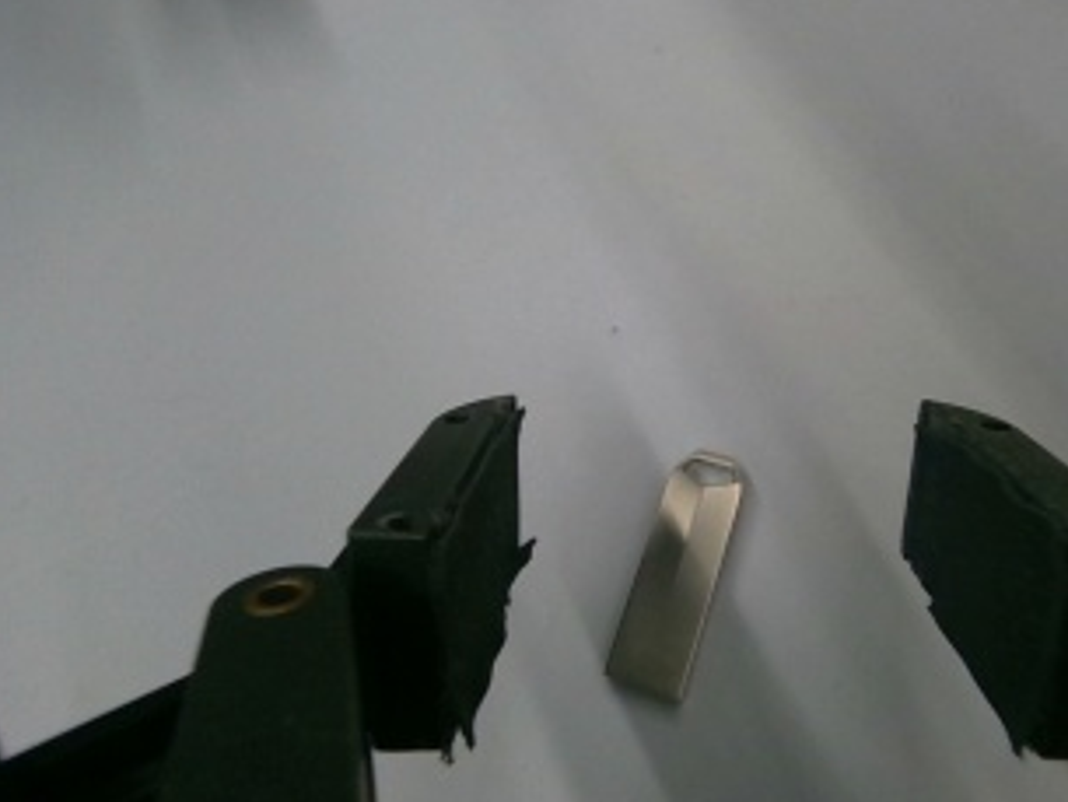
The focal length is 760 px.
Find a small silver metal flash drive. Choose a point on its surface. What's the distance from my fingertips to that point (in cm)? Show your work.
Where the fingertips would meet: at (699, 439), depth ~ 11.2 cm
Small silver metal flash drive: at (681, 579), depth ~ 11.8 cm
Forward = object depth - fingertip depth = 11.8 - 11.2 = 0.6 cm
Right of the fingertips ~ -0.2 cm
Down from the fingertips ~ 2.2 cm
Distance = sqrt(forward**2 + right**2 + down**2) = sqrt(0.6**2 + (-0.2)**2 + 2.2**2) = 2.3 cm
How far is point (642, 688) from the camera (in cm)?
11.2
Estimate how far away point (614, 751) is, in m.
0.111
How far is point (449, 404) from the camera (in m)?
0.141
